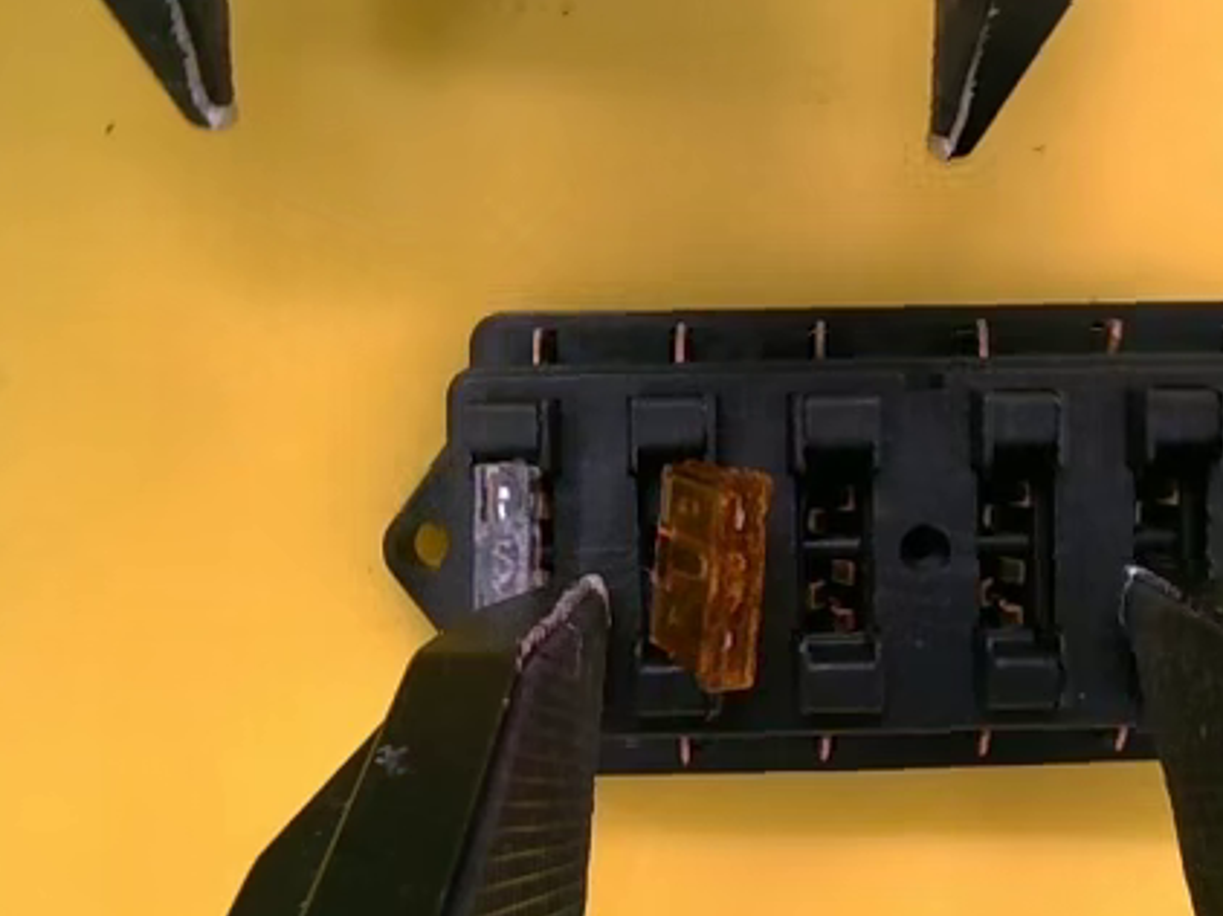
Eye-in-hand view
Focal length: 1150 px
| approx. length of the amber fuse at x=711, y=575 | 1.9 cm. |
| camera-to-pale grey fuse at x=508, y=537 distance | 10.3 cm. |
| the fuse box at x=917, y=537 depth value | 10.4 cm. |
